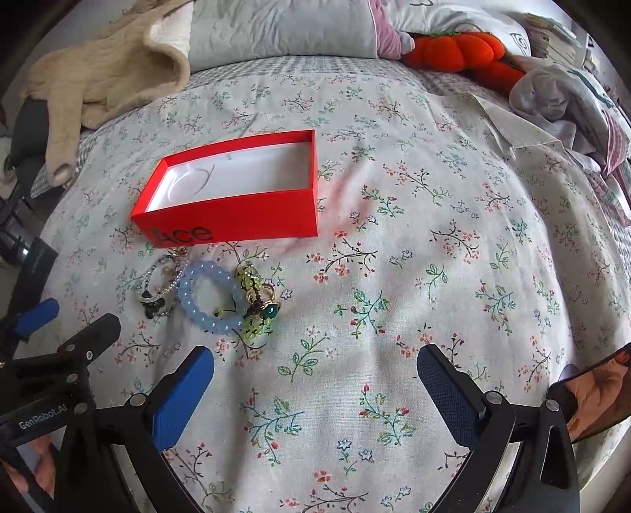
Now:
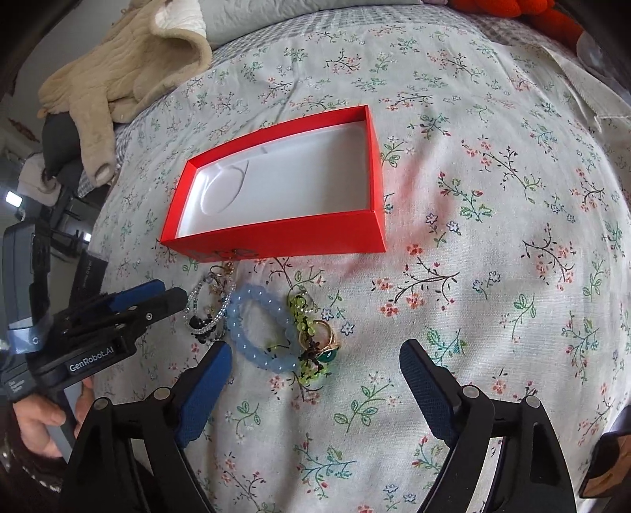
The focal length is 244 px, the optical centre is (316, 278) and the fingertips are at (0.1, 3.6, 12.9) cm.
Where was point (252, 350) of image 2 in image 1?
[200, 314]
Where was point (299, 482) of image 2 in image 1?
[248, 444]
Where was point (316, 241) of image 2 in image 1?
[263, 225]
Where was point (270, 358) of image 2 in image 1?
[217, 320]
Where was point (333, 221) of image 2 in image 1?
[281, 199]
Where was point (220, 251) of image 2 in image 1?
[181, 231]
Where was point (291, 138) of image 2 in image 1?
[253, 150]
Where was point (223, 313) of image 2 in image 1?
[175, 285]
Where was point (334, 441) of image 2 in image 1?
[280, 391]
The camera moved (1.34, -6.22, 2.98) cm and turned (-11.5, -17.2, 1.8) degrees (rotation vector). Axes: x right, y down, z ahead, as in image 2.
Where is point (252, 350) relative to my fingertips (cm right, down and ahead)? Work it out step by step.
In image 1: (200, 314)
Lens distortion: small
Corrected for the turn = (200, 314) rotated by (11.5, 17.2, -1.8) degrees = (282, 266)
Parallax in y = 266 - 350 = -84 px
Pixels from centre = 266 - 278 = -12 px
Depth = (focal length * move down - pixels from centre * move ahead) / parallax = (244 * (-6.22) - (-12) * 2.98) / (-84) = (-1517.68 - (-35.76)) / (-84) = -1481.92 / (-84) = 17.6 cm
Right of the camera ~ -4.9 cm
Down from the camera ~ 5.5 cm
Offset = (right, down, depth) - fingertips = (-4.9, 5.5, 17.6) - (0.1, 3.6, 12.9) = (-5.0, 1.9, 4.7) cm
Between the fingers? no
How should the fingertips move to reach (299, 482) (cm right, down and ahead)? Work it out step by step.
In image 1: (248, 444)
Lens distortion: too large to triangulate
Depth ~ 13.0 cm
Right of the camera ~ -1.2 cm
Down from the camera ~ 14.7 cm
Offset = (right, down, depth) - fingertips = (-1.2, 14.7, 13.0) - (0.1, 3.6, 12.9) = (-1.3, 11.1, 0.1) cm
Between the fingers? no
